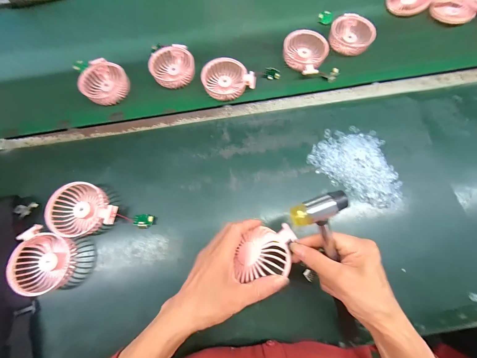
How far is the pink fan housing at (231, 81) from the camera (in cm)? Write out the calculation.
Endpoints: (200, 79), (256, 79)
True size ≈ 11.4 cm
Apparent size = 256 - 200 = 56 px
Focal length ≈ 210 px
Distance from the camera = focal length · true size / apparent size = 210 · 11.4 / 56 = 42.8 cm
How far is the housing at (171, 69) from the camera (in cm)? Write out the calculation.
Endpoints: (147, 66), (195, 66)
True size ≈ 10.2 cm
Apparent size = 195 - 147 = 48 px
Distance from the camera = focal length · true size / apparent size = 210 · 10.2 / 48 = 44.6 cm
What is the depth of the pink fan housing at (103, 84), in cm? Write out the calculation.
Endpoints: (77, 81), (130, 81)
True size ≈ 11.0 cm
Apparent size = 130 - 77 = 53 px
Distance from the camera = focal length · true size / apparent size = 210 · 11.0 / 53 = 43.6 cm
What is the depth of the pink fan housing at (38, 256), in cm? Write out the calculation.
Endpoints: (37, 224), (37, 296)
True size ≈ 11.6 cm
Apparent size = 296 - 224 = 72 px
Distance from the camera = focal length · true size / apparent size = 210 · 11.6 / 72 = 33.8 cm
